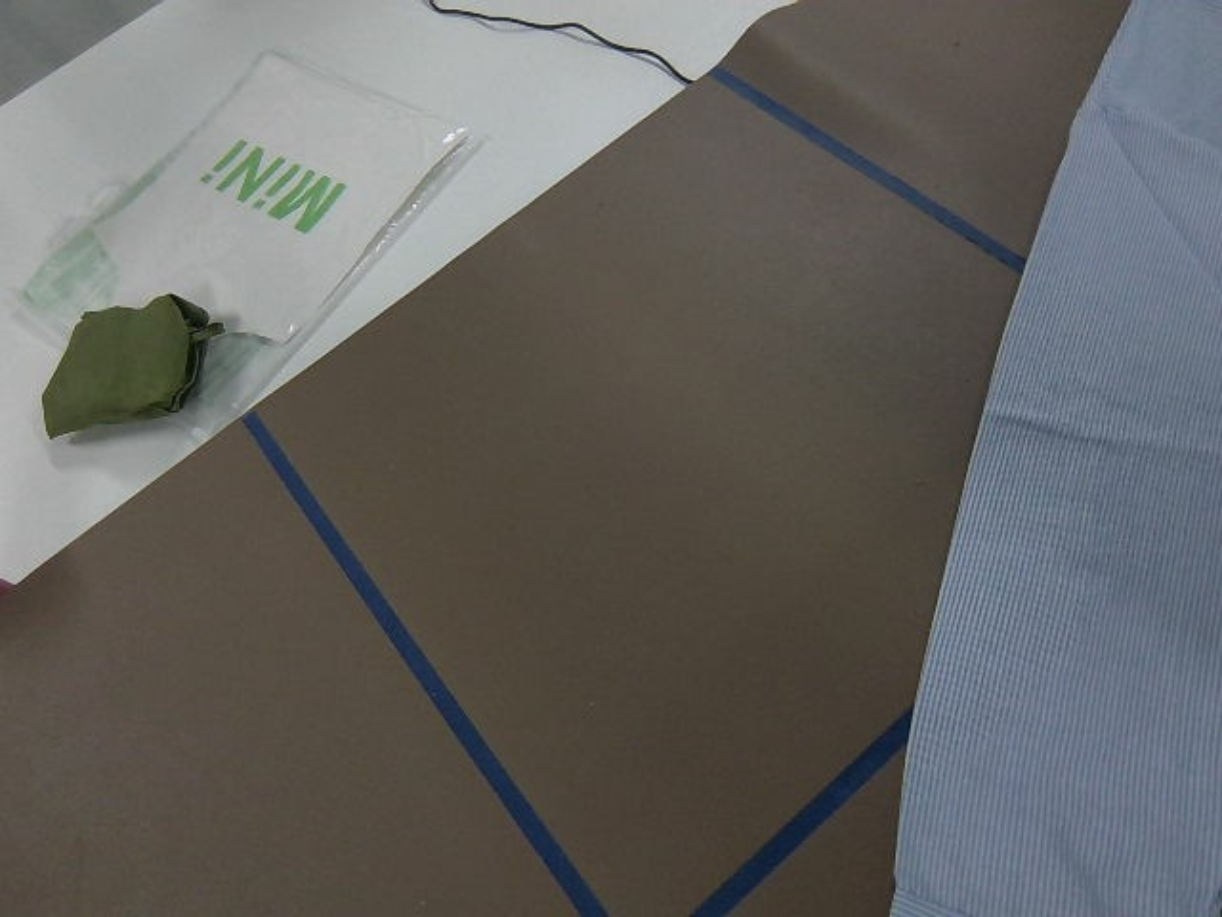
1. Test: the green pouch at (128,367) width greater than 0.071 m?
Yes.
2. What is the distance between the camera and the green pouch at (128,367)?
0.699 m.
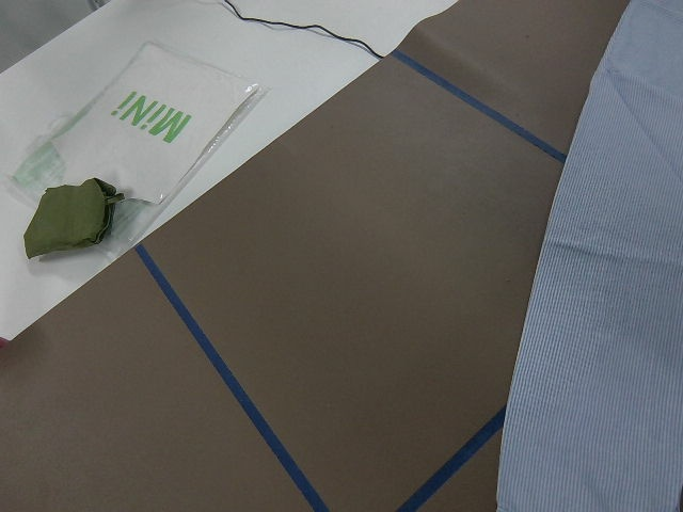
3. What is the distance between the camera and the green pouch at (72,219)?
0.706 m.
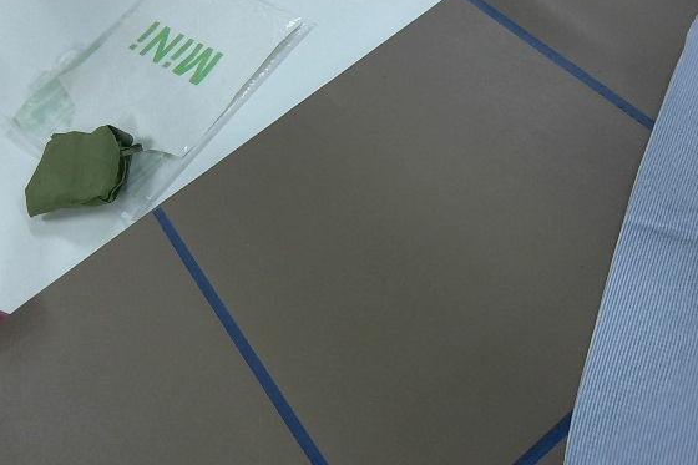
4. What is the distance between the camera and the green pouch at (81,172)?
0.709 m.
